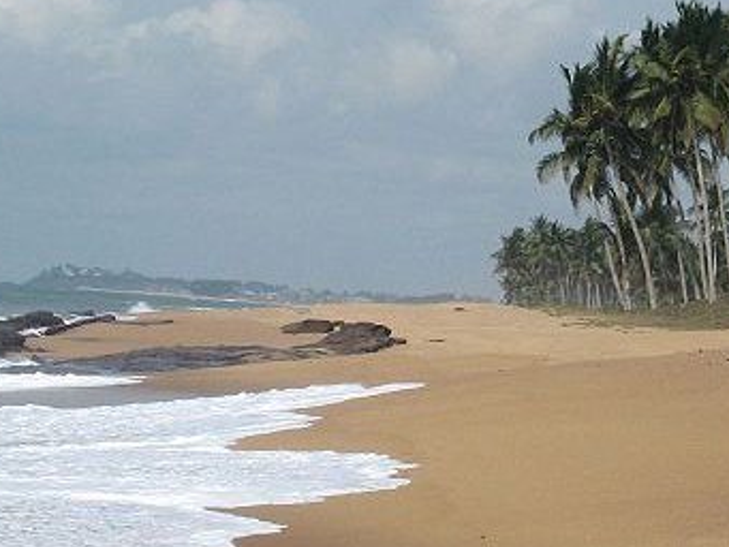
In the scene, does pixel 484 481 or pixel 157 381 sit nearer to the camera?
pixel 484 481

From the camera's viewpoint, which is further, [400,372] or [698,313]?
[698,313]

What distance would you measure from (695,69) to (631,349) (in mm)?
23638

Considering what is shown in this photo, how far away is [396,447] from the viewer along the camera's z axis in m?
16.9

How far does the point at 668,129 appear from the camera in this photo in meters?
55.2

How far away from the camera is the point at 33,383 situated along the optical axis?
101 feet

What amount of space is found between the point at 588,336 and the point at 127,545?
27.4 meters

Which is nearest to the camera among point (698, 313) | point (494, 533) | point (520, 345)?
point (494, 533)

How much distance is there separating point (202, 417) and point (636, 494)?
10.3 m

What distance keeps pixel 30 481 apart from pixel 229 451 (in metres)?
3.04

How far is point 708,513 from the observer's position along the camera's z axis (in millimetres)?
11284

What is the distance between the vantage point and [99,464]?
51.9 feet

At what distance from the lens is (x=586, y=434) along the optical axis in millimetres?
15717

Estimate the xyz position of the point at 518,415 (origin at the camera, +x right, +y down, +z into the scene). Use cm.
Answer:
(188, 174, 1781)

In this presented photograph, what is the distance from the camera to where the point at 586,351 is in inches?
1243

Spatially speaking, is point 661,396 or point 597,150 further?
point 597,150

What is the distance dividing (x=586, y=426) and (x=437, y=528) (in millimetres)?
4887

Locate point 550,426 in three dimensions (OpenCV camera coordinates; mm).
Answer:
(2125, 1745, 16618)

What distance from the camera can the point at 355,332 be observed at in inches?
1597

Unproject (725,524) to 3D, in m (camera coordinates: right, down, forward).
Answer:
(2.70, 1.88, 10.81)

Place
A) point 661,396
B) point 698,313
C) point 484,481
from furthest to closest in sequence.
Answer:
1. point 698,313
2. point 661,396
3. point 484,481

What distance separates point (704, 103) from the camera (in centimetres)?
5058

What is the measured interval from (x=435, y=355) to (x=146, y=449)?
16.7 meters
